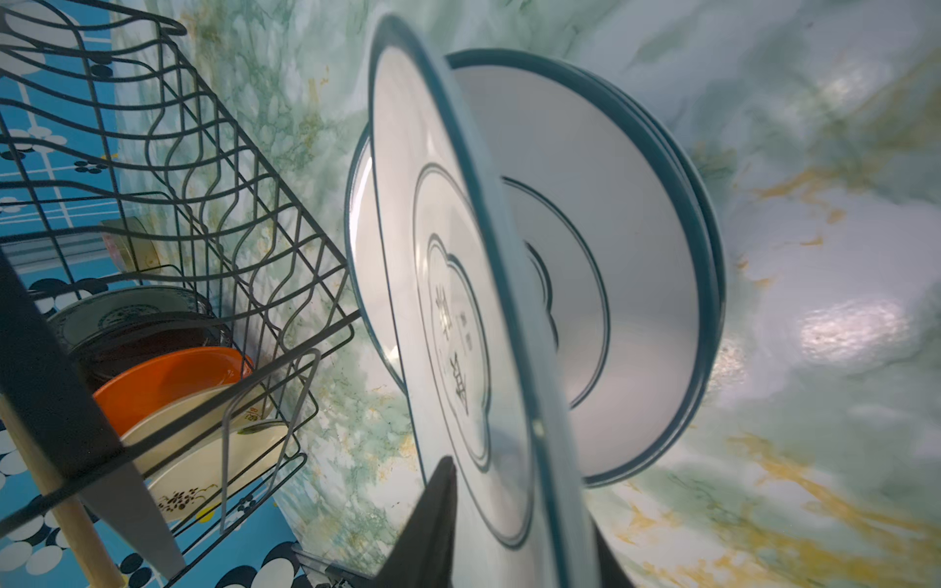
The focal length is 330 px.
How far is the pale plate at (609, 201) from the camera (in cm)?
10.0
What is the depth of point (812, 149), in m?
0.101
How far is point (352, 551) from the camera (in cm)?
49.7
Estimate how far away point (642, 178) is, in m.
0.093
